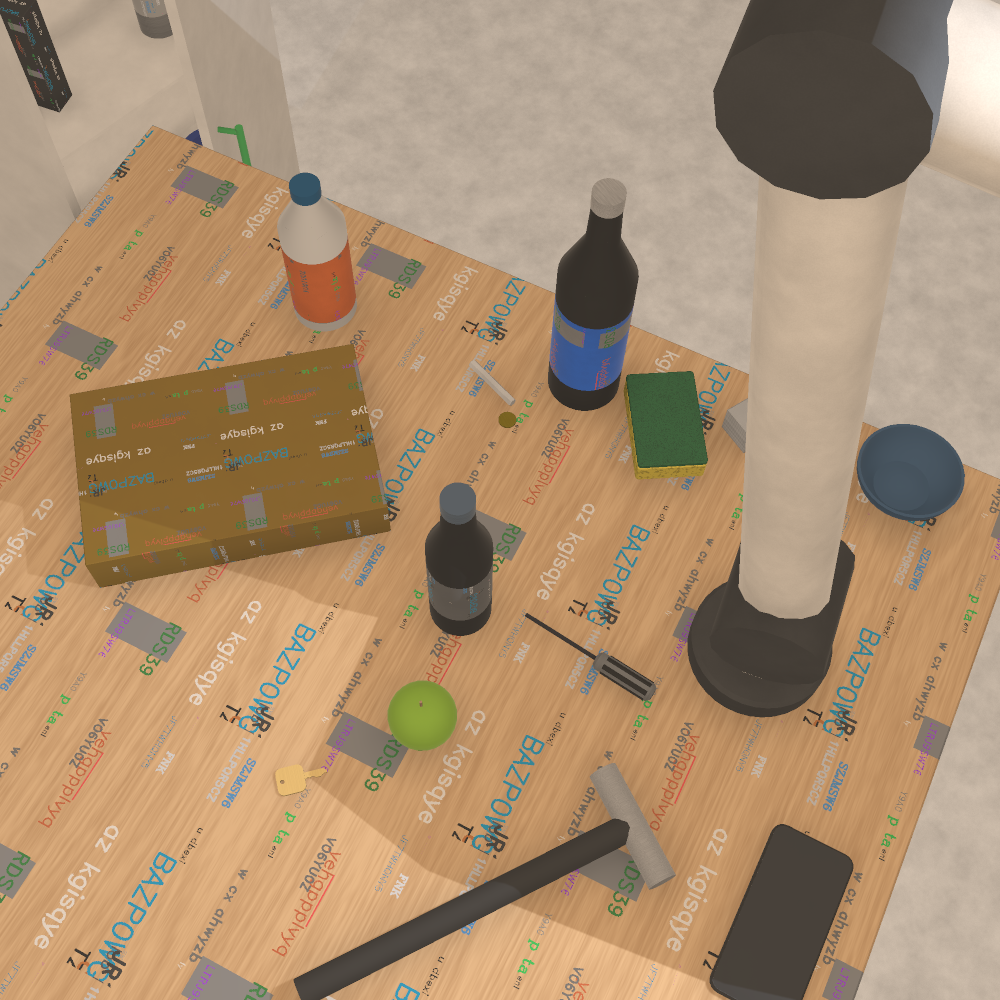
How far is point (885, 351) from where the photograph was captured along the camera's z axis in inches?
97.10

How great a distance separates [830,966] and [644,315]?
5.125 feet

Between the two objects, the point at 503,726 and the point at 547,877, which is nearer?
the point at 547,877

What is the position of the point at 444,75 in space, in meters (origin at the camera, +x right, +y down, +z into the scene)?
(-0.117, -0.894, 2.763)

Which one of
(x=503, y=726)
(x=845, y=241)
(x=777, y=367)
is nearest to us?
(x=845, y=241)

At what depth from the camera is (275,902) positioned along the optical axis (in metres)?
1.141

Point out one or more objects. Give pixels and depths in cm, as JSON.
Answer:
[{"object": "bottle", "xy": [459, 564], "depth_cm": 112.1}, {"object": "bowl", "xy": [910, 472], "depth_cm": 134.0}]

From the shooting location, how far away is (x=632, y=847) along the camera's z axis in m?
1.147

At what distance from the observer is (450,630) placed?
4.091 feet

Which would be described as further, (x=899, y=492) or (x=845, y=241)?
(x=899, y=492)

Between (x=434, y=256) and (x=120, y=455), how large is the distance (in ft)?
1.365

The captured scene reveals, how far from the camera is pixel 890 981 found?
1957 millimetres

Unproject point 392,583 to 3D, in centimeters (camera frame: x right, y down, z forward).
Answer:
(-10.5, 8.1, 127.9)

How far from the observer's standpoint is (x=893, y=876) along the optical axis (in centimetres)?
116.0

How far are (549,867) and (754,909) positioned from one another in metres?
0.182

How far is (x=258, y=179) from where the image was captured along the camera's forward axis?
150.4cm

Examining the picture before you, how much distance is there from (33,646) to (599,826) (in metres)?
0.558

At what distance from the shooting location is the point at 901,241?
8.479 feet
